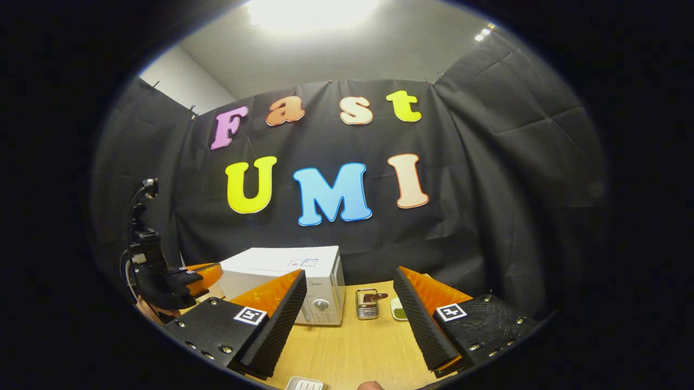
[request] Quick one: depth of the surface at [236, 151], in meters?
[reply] 0.798 m
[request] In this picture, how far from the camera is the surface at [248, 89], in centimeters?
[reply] 164.3 cm
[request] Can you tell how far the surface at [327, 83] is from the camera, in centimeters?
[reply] 87.9 cm
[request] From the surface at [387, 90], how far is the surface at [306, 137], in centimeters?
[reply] 63.1 cm
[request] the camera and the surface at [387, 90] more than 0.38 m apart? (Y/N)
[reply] Y
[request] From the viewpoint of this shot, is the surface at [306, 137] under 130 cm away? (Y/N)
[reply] Y
